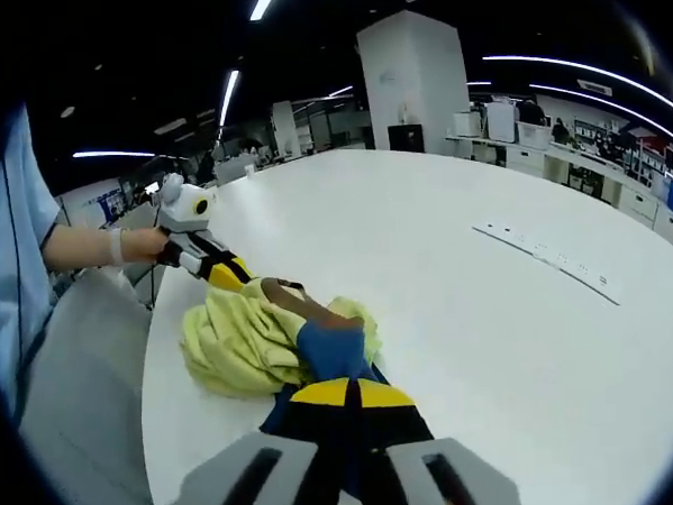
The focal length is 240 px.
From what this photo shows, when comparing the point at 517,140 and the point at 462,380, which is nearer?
the point at 462,380

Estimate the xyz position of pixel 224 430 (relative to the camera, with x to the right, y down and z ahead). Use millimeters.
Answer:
(-103, 155, 149)

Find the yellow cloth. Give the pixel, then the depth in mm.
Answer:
(246, 334), 176 mm

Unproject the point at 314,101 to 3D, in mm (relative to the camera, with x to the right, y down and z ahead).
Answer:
(-584, -3706, 4949)

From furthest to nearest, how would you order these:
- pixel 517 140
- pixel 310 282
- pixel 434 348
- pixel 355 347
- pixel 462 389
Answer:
pixel 517 140
pixel 310 282
pixel 434 348
pixel 462 389
pixel 355 347

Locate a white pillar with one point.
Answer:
[409, 76]

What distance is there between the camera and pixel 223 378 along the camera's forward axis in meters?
0.171

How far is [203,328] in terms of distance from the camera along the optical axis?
182 millimetres

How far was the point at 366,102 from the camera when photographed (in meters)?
3.115

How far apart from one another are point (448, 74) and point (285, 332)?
10.954 ft

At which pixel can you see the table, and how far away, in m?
(544, 250), 0.267 m

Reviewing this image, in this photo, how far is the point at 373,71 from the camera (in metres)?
2.476

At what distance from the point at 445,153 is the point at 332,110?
11.562ft

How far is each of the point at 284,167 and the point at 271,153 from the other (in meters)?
4.781

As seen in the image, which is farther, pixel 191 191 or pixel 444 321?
pixel 191 191

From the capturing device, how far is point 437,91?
2127 millimetres

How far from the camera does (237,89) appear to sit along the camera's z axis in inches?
151.14

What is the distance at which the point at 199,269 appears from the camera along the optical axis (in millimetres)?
263

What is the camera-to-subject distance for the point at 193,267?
260mm

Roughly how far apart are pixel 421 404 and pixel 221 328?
17.6 centimetres
